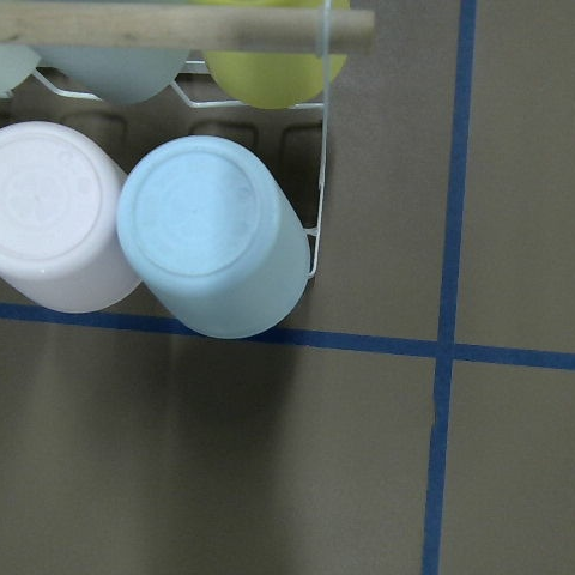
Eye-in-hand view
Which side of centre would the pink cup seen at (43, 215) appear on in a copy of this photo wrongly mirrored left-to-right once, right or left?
right
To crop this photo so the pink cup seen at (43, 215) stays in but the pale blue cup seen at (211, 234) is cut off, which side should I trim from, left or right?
right
